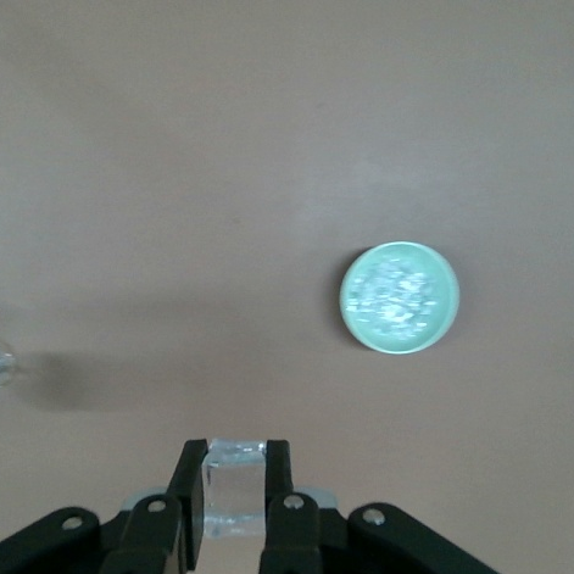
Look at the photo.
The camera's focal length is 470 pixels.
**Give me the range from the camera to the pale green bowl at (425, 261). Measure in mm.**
573 mm.

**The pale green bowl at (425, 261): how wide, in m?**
0.140 m.

